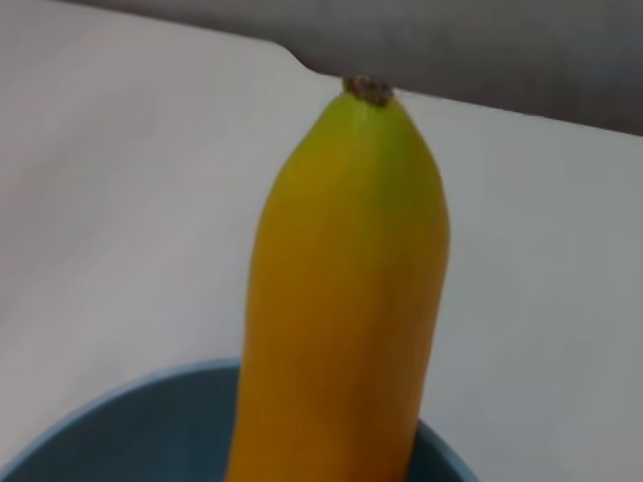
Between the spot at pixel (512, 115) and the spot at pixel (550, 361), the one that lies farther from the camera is the spot at pixel (512, 115).
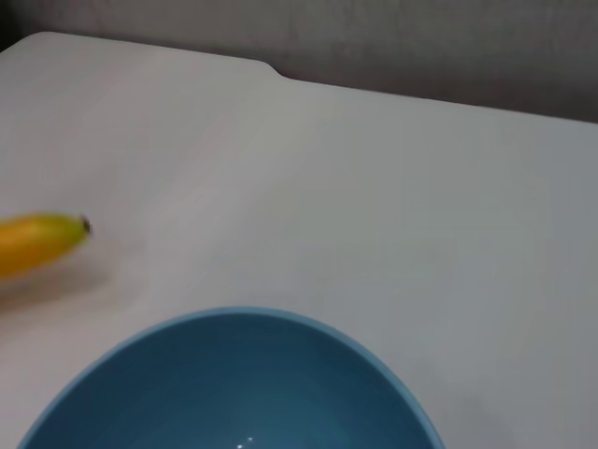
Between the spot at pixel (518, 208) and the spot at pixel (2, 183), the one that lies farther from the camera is the spot at pixel (2, 183).
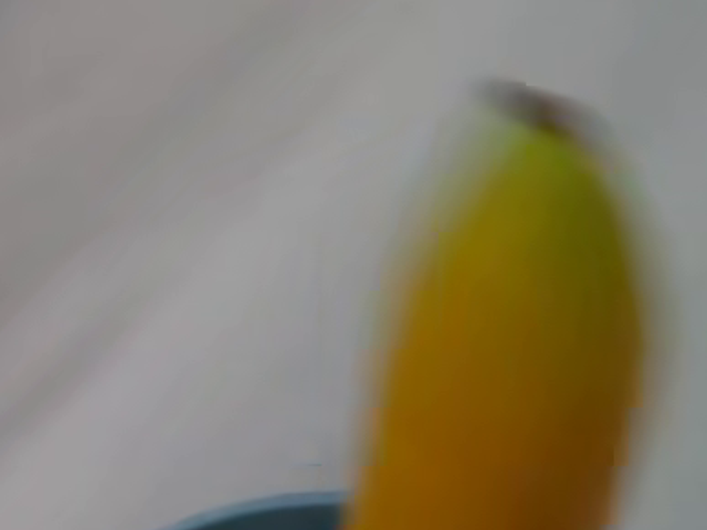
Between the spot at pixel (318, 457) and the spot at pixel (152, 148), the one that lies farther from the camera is the spot at pixel (152, 148).
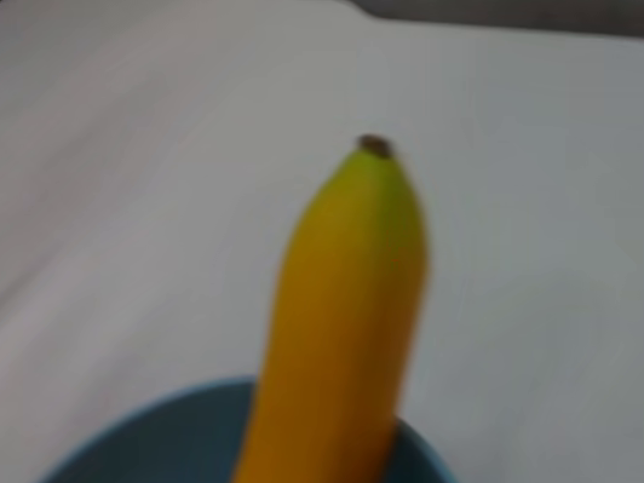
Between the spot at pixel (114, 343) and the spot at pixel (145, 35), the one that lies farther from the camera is the spot at pixel (145, 35).
